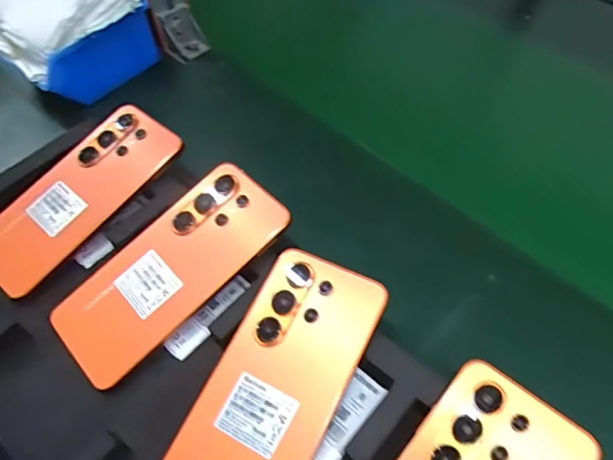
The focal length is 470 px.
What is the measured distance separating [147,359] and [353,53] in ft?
4.545

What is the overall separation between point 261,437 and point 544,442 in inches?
6.00

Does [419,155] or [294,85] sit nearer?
[294,85]

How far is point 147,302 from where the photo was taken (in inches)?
12.75

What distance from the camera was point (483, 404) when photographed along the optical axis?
24.9cm

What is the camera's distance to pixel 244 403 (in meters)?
0.276

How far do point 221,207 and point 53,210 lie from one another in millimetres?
144

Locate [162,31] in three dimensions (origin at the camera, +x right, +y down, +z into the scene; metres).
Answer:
(-0.155, -0.213, 0.527)

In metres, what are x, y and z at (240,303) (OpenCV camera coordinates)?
(-0.044, 0.048, 0.310)

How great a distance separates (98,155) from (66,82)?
128 mm

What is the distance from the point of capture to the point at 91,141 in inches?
15.63

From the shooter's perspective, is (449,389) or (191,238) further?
(191,238)

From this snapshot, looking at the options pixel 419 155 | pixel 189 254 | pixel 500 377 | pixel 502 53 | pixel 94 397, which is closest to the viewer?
pixel 500 377

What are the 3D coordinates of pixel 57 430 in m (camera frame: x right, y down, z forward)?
(-0.151, 0.122, 0.285)

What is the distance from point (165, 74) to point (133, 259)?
27.0 centimetres

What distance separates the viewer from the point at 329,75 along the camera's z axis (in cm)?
155.4

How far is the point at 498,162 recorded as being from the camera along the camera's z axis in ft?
5.494

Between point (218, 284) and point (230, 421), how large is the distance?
0.301ft

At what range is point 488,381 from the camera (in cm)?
25.2

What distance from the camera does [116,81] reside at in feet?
1.657

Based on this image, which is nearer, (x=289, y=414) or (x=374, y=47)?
(x=289, y=414)

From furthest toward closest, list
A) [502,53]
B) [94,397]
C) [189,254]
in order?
1. [502,53]
2. [189,254]
3. [94,397]

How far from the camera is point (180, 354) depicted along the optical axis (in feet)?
1.048
